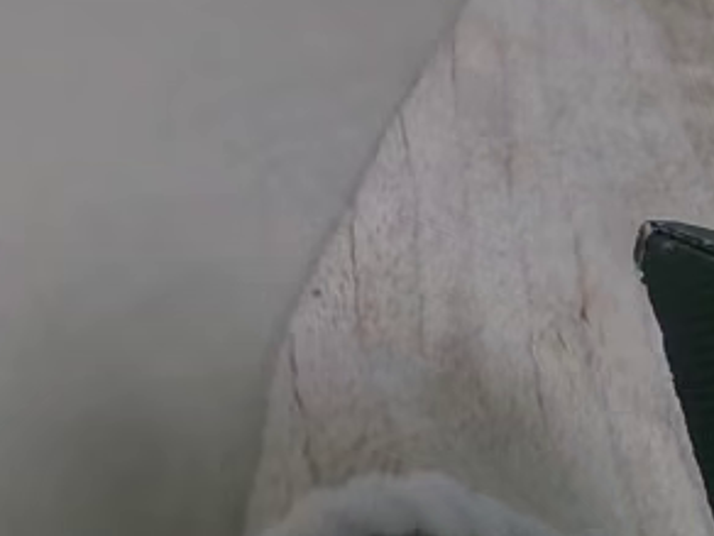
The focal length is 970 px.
### Report the point-to-point distance between the point at (238, 67) and the point at (524, 209). In inches, please. Leave out the unit.
3.5

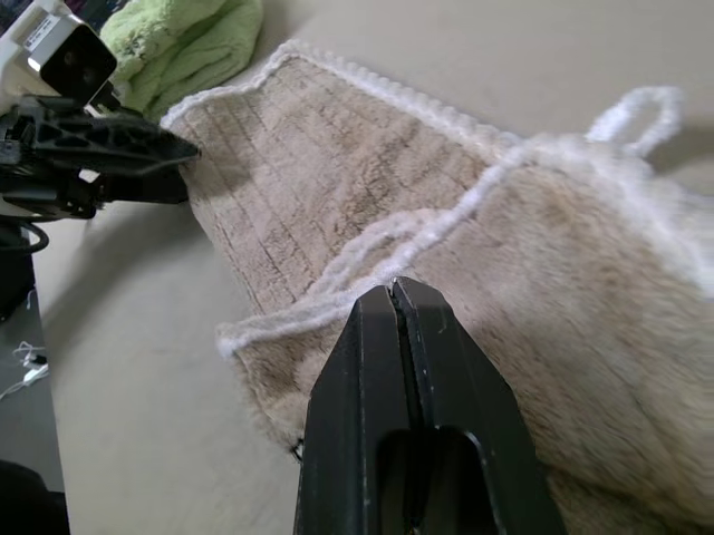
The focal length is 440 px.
### Report the point-to-point distance between the point at (577, 514) and the point at (174, 54). In inches, please. Leave out the unit.
14.5

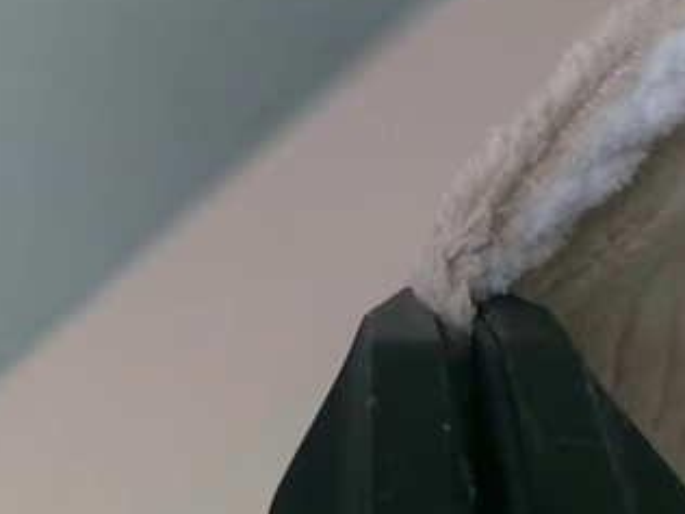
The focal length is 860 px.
### Report the point-to-point distance between the point at (556, 100) and the point at (430, 330). In inches, please. Leave out the unit.
1.0

